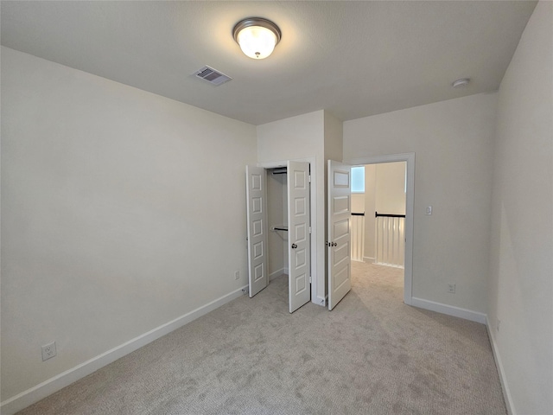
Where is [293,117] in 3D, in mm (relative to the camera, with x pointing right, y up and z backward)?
(240, 1287, -3260)

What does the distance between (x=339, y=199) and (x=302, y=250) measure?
0.87 metres

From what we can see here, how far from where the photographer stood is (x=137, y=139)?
2.33 m

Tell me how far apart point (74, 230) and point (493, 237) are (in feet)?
13.1

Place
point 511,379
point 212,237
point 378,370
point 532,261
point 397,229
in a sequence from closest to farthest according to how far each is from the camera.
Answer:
point 532,261 → point 511,379 → point 378,370 → point 212,237 → point 397,229

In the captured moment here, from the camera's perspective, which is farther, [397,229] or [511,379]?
[397,229]

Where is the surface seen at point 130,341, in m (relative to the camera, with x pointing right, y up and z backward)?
(-1.48, -1.35, -2.31)

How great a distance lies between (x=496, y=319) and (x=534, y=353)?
1170 millimetres

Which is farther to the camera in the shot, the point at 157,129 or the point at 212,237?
the point at 212,237

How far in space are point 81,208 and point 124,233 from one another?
1.37 ft

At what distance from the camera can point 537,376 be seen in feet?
3.84

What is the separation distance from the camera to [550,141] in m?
1.10

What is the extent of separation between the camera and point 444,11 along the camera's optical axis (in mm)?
1348

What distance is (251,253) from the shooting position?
341 centimetres

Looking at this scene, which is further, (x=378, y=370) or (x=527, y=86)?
(x=378, y=370)

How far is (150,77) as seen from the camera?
209 centimetres

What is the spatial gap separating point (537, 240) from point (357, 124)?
258 cm

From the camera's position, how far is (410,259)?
305cm

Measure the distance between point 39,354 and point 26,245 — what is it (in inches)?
34.5

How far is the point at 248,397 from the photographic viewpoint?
1.77 metres

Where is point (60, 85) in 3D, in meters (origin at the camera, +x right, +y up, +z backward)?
(-1.76, 1.00, -1.87)

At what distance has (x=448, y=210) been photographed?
110 inches

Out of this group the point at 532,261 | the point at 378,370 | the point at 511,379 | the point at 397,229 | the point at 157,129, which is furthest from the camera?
the point at 397,229
